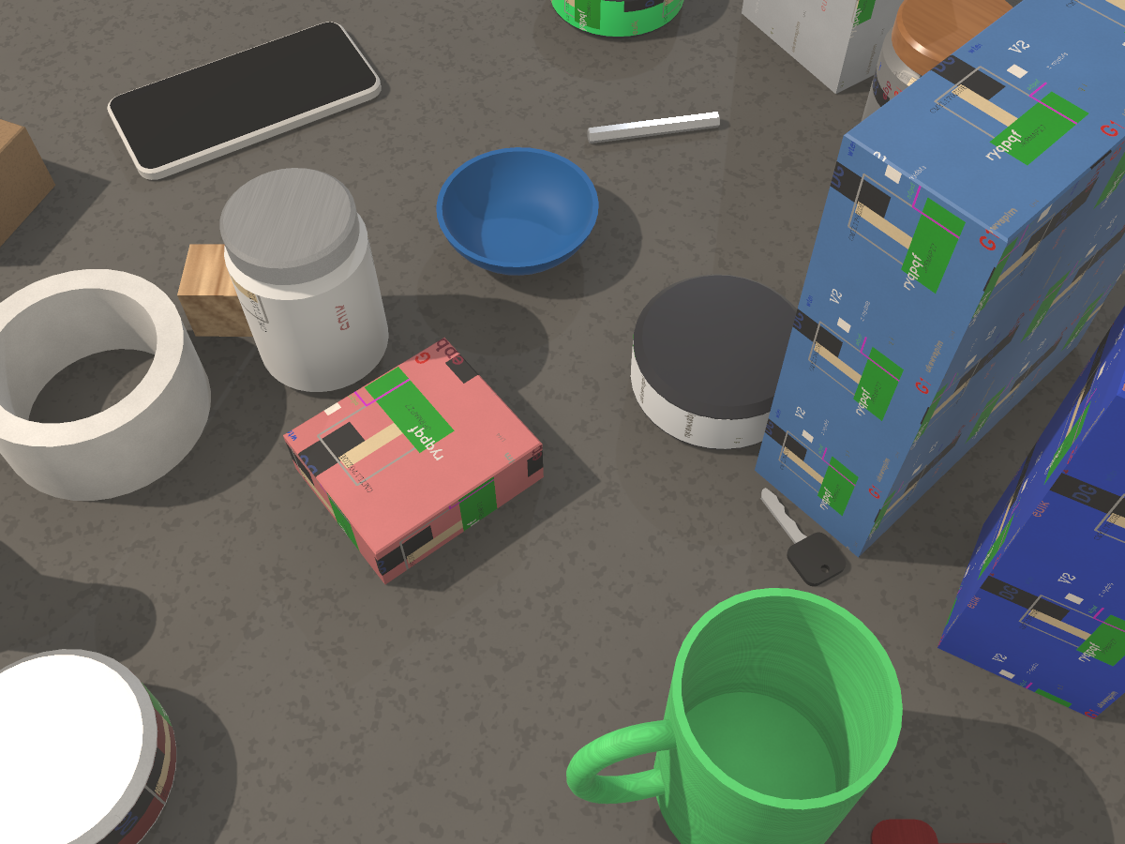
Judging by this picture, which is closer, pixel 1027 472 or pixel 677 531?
pixel 1027 472

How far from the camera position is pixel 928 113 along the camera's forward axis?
14.54 inches

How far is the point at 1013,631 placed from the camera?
17.86 inches

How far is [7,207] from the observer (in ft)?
2.018

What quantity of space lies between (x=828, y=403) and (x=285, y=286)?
0.774ft

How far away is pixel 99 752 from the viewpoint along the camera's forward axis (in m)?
0.436

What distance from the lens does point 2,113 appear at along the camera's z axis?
2.221ft

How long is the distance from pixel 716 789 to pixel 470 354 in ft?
0.902

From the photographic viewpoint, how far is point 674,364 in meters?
0.532

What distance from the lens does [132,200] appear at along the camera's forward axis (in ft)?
2.094

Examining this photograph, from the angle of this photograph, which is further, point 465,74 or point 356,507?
point 465,74

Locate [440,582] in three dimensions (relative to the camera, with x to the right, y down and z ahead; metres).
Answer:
(-0.054, 0.071, 0.511)

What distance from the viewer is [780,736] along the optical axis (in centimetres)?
46.9

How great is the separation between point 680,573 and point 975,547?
0.133m

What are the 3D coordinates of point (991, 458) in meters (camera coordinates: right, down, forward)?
(0.203, 0.017, 0.545)

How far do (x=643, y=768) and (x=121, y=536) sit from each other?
0.257 meters

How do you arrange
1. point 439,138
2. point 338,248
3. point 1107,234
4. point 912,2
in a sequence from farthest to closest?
point 439,138
point 912,2
point 338,248
point 1107,234
